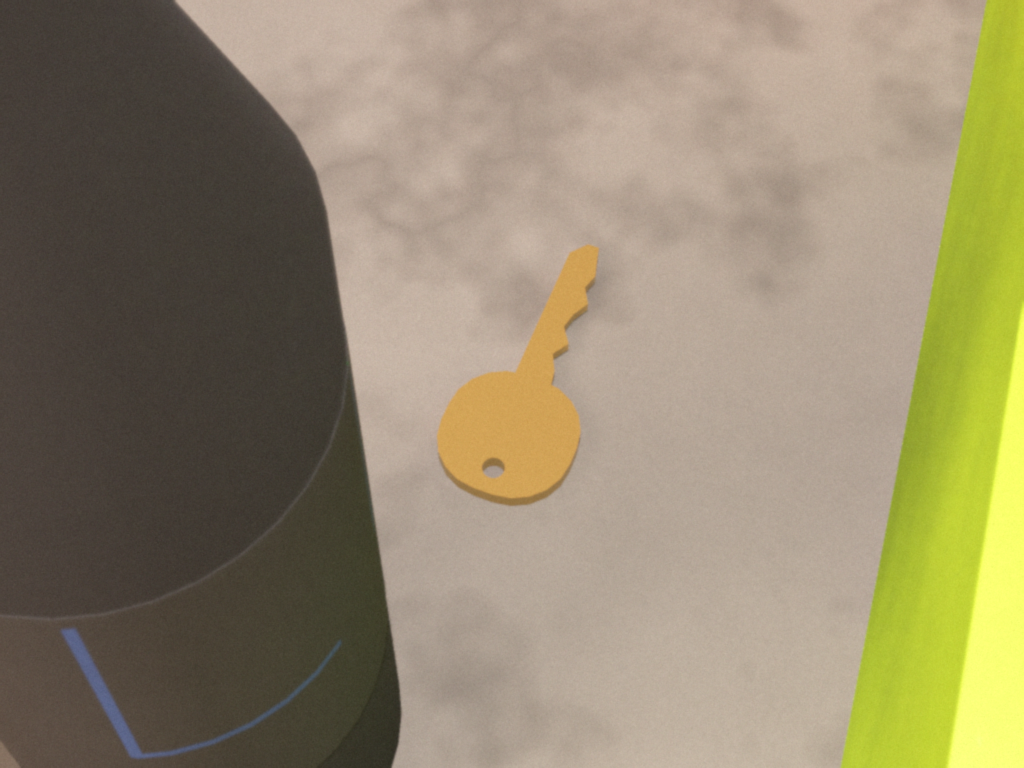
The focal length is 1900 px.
Q: How far into the scene is the key seen at column 521, row 408, counting from the camera in millimeters? Number only.
A: 339
Q: Tell me the distance between the key seen at column 521, row 408 and point column 784, row 133. Measure in millimeters. Number only.
A: 81
Q: what is distance of point column 919, row 697 to the camera
Measure in millimeters. Number only.
A: 223
Q: Would point column 0, row 410 be farther from the viewpoint than point column 784, row 133?
A: no
